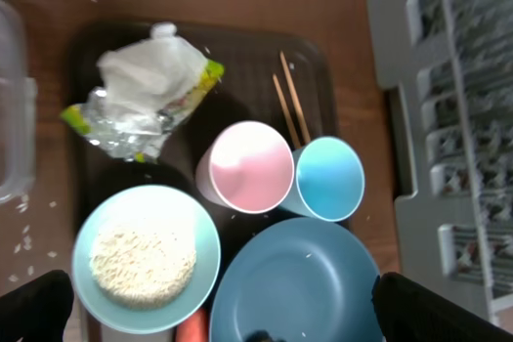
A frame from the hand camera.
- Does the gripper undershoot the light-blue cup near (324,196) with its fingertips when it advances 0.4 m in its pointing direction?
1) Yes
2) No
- 2)
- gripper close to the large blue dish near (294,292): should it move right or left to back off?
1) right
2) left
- 2)
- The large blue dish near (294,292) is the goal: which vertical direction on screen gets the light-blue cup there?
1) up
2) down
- 2)
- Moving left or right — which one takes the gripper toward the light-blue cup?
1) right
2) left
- 1)
